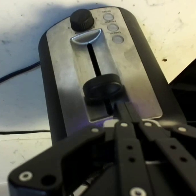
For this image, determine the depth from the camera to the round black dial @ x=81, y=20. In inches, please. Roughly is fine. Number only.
9

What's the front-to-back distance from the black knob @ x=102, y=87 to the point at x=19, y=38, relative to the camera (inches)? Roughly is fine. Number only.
4

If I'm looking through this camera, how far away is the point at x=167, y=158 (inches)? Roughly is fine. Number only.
4

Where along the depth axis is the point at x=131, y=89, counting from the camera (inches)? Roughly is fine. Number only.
8

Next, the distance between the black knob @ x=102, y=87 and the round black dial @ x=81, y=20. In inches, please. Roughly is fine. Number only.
4

